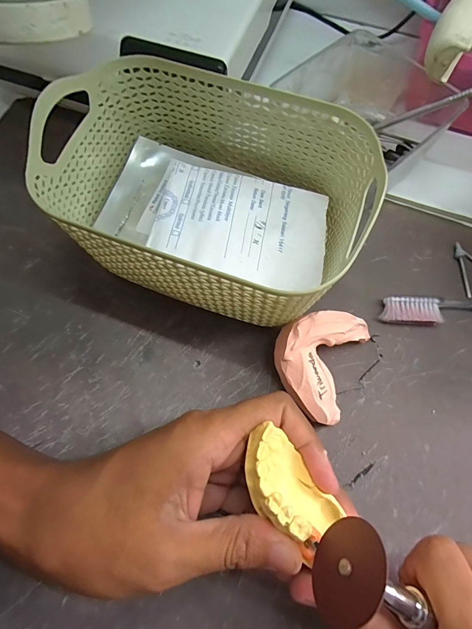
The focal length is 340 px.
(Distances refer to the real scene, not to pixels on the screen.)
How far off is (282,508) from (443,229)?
22.9cm

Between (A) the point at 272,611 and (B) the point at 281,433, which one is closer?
(B) the point at 281,433

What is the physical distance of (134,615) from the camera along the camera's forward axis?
17.9 centimetres

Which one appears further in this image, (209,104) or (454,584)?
(209,104)

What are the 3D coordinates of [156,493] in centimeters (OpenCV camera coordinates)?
(-3.4, 7.5, 14.2)

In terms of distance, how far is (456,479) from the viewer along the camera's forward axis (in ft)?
0.656

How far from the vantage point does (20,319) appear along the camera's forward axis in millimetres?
229

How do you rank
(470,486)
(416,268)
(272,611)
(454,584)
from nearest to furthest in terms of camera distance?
1. (454,584)
2. (272,611)
3. (470,486)
4. (416,268)

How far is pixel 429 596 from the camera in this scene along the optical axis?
0.127 meters

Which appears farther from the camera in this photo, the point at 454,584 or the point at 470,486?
the point at 470,486

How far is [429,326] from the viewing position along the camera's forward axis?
0.228 meters

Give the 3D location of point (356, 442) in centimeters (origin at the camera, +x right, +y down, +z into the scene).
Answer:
(7.4, 7.9, 20.7)

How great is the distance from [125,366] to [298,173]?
17.4 cm

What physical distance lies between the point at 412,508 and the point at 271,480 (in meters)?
0.109

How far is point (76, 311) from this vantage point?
23.1 centimetres

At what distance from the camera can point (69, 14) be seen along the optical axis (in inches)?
6.37

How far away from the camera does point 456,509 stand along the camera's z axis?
195mm

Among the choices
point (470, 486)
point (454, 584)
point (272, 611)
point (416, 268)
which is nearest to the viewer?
point (454, 584)

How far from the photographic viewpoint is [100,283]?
9.29 inches

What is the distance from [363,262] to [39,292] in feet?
0.761

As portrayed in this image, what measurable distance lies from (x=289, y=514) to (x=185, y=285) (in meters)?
0.119

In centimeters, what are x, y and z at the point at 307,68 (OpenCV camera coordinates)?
(4.8, -16.6, 22.7)

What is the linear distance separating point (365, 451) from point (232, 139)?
21.6 centimetres
